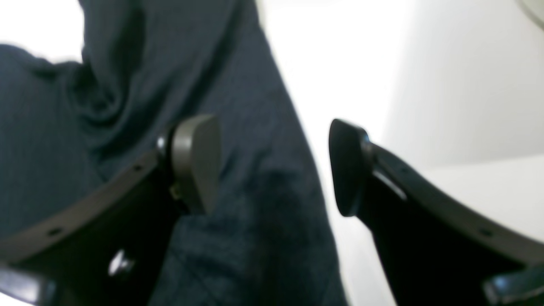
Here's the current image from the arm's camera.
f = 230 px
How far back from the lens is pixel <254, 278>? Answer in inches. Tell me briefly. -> The camera is separated from pixel <254, 278> by 5.4 in.
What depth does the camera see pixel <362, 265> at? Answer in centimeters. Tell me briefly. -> The camera sees pixel <362, 265> at a depth of 14.2 cm.
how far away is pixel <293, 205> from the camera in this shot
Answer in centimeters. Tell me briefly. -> The range from the camera to pixel <293, 205> is 14.9 cm.
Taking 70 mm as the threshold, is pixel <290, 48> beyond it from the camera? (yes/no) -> Yes.
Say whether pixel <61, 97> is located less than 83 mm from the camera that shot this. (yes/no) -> No.
